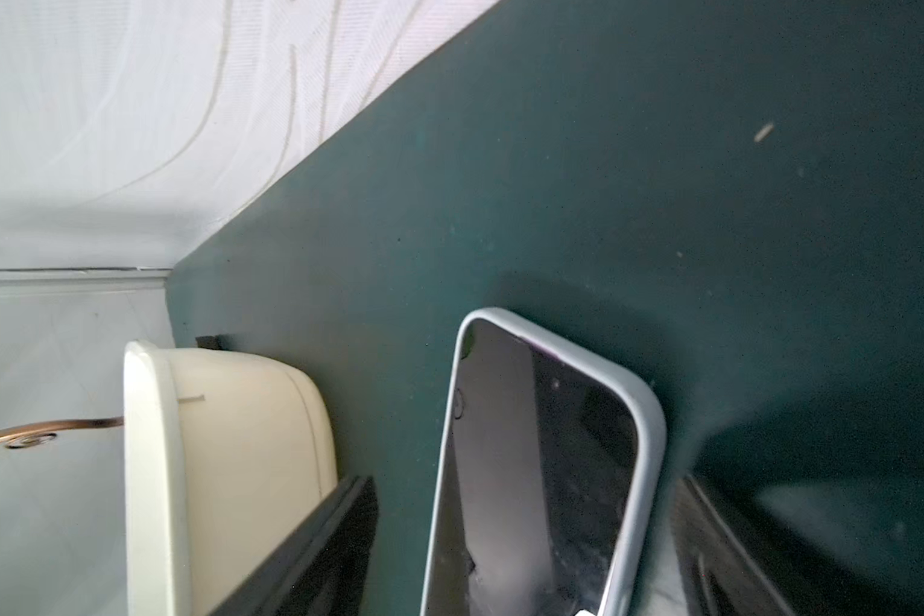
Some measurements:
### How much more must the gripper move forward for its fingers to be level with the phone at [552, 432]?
roughly 0.024 metres

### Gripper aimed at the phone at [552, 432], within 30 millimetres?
yes

